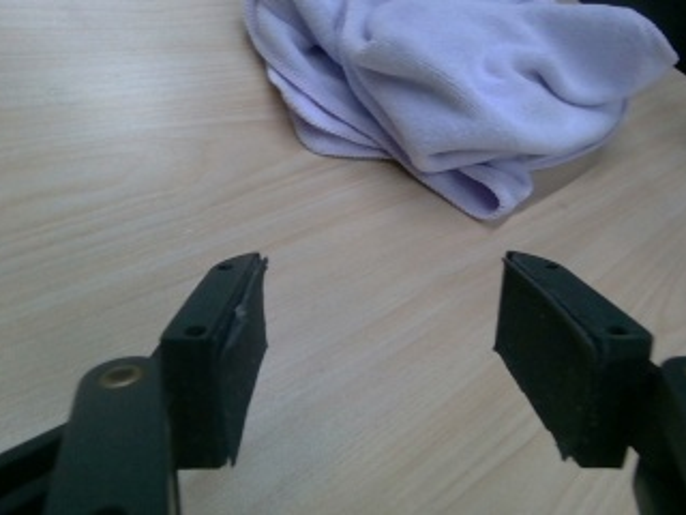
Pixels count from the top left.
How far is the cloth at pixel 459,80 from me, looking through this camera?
about 8 in
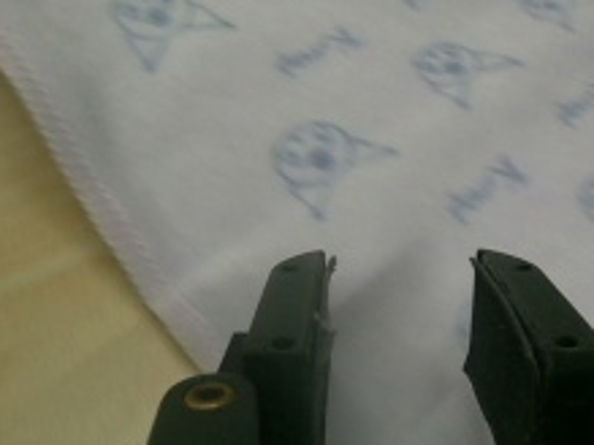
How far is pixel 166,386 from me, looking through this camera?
about 4 in
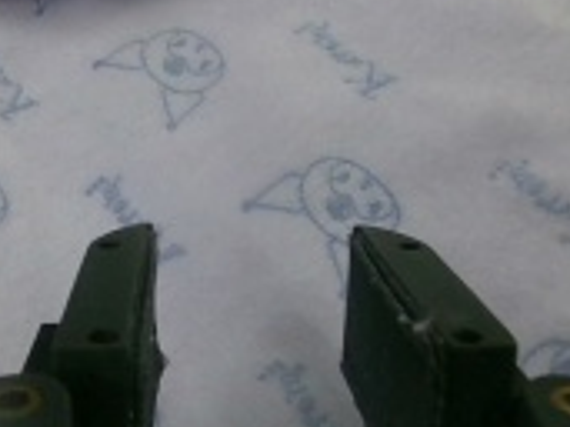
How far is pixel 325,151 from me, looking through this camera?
about 6 in
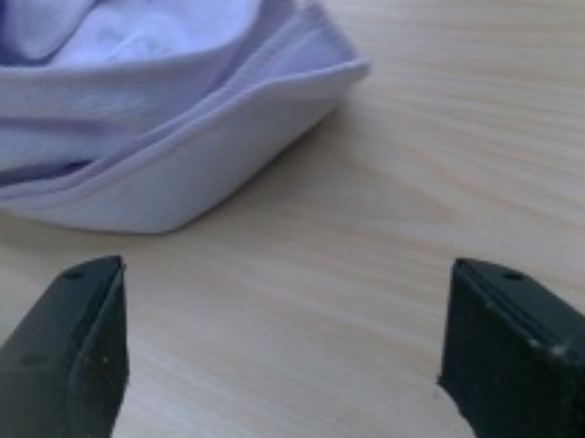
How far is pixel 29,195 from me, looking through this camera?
about 8 in
